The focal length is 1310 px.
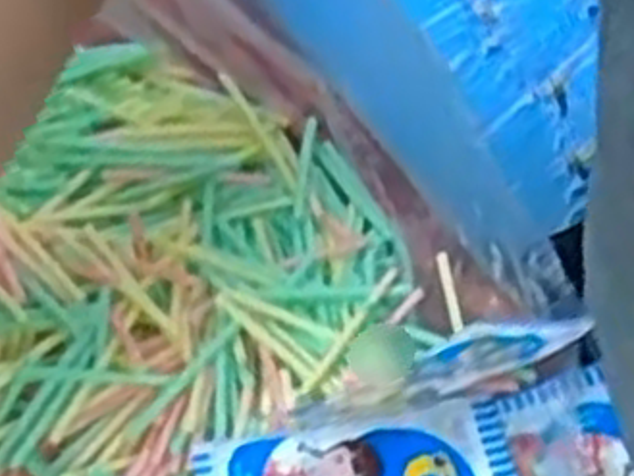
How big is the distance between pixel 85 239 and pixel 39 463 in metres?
0.092

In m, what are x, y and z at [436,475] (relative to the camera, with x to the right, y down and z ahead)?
(0.040, 0.080, 0.440)

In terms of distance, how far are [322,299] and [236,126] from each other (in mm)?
93

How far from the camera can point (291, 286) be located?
47.4 centimetres

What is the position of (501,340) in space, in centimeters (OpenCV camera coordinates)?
(6.4, 3.5, 45.0)

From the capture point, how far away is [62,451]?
1.434ft

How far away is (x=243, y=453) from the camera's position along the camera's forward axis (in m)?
0.439

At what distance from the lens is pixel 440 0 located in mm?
958

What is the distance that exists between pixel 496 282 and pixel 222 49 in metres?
0.151

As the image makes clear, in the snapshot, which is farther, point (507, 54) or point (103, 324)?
point (507, 54)

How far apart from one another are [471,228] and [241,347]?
0.098 m

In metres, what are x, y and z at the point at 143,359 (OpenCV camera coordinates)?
(-0.061, 0.043, 0.462)

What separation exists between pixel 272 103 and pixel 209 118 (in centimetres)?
4.1

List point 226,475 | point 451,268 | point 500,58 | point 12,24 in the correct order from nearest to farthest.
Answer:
point 12,24 < point 226,475 < point 451,268 < point 500,58

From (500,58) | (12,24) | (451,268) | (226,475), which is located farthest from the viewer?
(500,58)

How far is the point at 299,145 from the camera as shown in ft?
1.779

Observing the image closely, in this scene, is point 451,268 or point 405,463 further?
point 451,268

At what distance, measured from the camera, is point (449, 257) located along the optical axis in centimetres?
49.7

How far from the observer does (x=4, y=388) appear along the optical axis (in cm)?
44.2

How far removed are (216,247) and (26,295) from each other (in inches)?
2.75

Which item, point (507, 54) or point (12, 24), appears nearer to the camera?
point (12, 24)

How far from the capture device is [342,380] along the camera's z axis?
0.461 metres

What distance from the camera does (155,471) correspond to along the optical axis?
1.427ft
